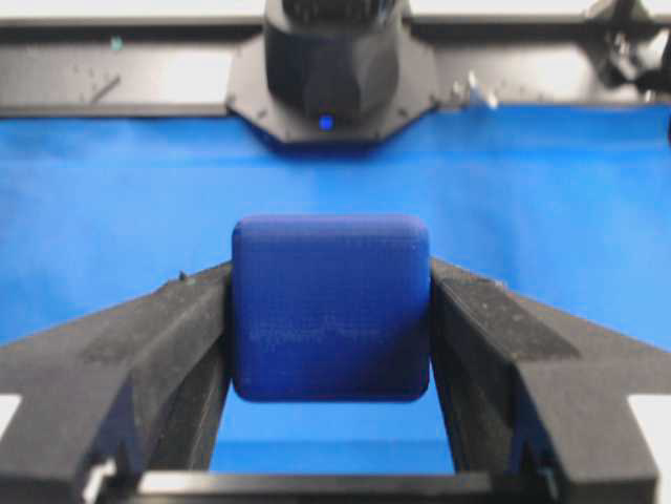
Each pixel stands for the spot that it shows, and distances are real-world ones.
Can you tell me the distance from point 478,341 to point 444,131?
518mm

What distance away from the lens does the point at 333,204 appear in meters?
0.56

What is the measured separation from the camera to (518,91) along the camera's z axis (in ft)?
2.20

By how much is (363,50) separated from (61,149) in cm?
28.7

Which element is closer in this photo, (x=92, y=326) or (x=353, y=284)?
(x=92, y=326)

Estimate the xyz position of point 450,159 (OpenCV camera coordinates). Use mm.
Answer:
(113, -79, 596)

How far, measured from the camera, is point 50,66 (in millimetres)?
713

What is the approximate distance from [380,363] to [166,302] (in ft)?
0.16

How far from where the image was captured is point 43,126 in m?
0.62

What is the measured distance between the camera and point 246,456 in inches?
16.13

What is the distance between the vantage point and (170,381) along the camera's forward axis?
11.8 centimetres

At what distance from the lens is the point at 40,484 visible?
0.09 metres

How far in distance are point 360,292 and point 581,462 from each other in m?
0.07

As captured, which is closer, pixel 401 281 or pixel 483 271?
pixel 401 281

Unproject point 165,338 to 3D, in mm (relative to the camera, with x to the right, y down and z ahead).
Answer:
(-26, 15, 111)

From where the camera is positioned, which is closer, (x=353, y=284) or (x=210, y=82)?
(x=353, y=284)

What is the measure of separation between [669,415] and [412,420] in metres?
0.35

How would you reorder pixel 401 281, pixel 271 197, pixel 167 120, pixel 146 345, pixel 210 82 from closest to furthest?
pixel 146 345, pixel 401 281, pixel 271 197, pixel 167 120, pixel 210 82

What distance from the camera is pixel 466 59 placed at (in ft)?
2.34

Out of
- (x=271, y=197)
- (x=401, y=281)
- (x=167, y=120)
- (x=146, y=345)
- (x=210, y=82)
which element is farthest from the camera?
(x=210, y=82)

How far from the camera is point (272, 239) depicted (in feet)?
0.47

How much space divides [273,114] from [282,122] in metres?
0.01

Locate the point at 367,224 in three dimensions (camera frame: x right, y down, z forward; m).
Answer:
(0.009, -0.005, 0.144)
